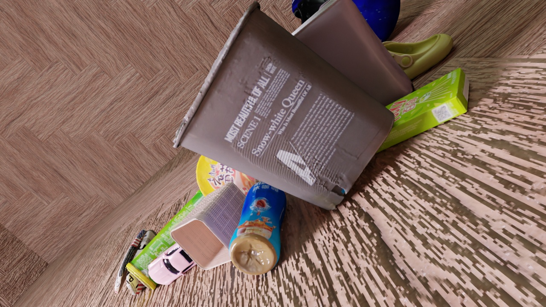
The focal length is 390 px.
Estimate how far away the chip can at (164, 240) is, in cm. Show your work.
Edge pixels: (198, 191), (147, 287)
Actual size parallel to the image plane ≈ 22.2 cm
Apparent size = sqrt((198 - 147)^2 + (287 - 191)^2) = 109 px
Distance = focal length * actual size / apparent size = 390 * 22.2 / 109 = 79.4 cm
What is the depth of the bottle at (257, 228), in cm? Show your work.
Edge pixels: (276, 188), (246, 273)
Actual size parallel to the image plane ≈ 13.4 cm
Apparent size = sqrt((276 - 246)^2 + (273 - 188)^2) = 90 px
Distance = focal length * actual size / apparent size = 390 * 13.4 / 90 = 58.1 cm
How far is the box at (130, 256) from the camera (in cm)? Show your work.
Edge pixels: (147, 230), (133, 294)
Actual size parallel to the image plane ≈ 14.4 cm
Apparent size = sqrt((147 - 133)^2 + (294 - 230)^2) = 66 px
Distance = focal length * actual size / apparent size = 390 * 14.4 / 66 = 85.1 cm
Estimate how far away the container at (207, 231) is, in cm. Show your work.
Edge pixels: (187, 254), (245, 195)
Actual size parallel to the image plane ≈ 13.7 cm
Apparent size = sqrt((245 - 187)^2 + (254 - 195)^2) = 83 px
Distance = focal length * actual size / apparent size = 390 * 13.7 / 83 = 64.4 cm
